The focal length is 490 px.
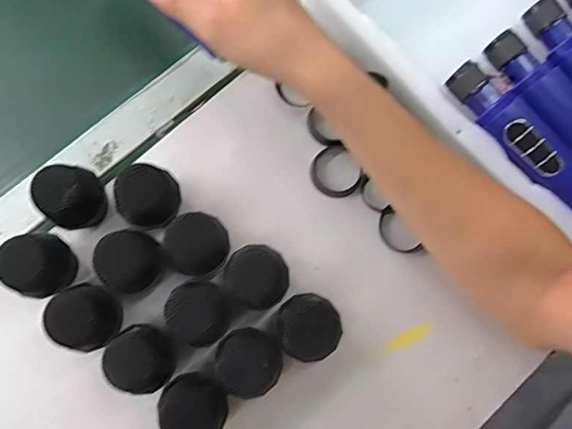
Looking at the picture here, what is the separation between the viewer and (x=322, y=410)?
1.250ft

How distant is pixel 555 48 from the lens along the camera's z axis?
1.287ft

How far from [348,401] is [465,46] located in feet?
1.144

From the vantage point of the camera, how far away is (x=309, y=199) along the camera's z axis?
408 millimetres

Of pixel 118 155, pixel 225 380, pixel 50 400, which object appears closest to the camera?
pixel 225 380

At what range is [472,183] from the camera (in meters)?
0.324

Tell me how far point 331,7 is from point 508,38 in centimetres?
14.4

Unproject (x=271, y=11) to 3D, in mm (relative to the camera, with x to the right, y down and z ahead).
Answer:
(-9, -124, 298)

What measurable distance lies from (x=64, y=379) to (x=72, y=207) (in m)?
0.134

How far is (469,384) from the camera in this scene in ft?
1.241

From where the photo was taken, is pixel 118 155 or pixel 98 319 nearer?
pixel 98 319

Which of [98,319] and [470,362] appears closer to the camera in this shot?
[98,319]

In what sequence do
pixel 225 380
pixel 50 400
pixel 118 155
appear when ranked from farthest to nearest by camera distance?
pixel 118 155
pixel 50 400
pixel 225 380

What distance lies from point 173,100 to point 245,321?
199 millimetres

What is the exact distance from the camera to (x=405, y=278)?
15.59 inches

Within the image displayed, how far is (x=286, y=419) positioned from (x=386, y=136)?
22.6cm

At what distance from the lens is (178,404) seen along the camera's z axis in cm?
32.4

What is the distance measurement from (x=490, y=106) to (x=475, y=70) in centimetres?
3.0

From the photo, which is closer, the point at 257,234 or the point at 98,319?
the point at 98,319

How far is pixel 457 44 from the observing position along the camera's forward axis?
18.64 inches

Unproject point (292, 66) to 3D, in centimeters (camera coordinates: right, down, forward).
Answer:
(0.4, -9.3, 30.6)

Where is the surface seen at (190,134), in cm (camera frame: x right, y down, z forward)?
(-8.1, -6.7, 41.4)

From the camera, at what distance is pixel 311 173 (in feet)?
1.341
